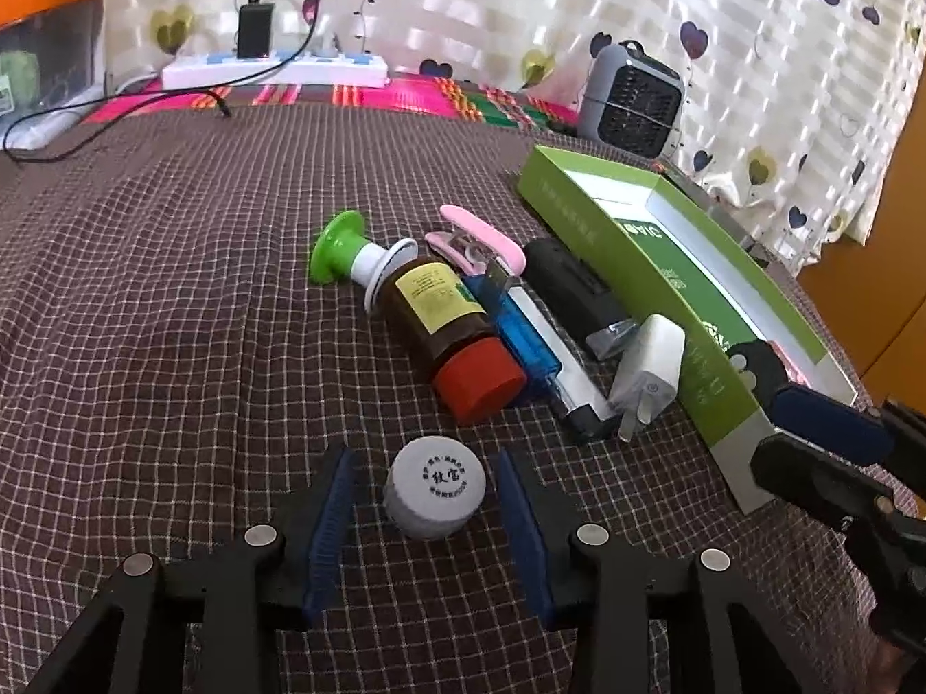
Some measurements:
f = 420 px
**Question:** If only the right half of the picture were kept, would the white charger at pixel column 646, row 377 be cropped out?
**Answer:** no

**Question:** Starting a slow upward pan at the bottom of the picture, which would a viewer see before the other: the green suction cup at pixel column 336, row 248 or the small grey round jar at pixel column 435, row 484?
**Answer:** the small grey round jar

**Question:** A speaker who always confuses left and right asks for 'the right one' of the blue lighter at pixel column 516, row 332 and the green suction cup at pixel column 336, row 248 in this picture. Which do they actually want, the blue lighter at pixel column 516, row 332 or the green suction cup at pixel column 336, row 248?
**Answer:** the green suction cup

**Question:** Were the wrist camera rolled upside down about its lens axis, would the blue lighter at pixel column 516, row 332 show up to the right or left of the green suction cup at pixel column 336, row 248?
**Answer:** left

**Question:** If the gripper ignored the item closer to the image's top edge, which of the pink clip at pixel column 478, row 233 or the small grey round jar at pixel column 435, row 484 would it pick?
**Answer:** the small grey round jar

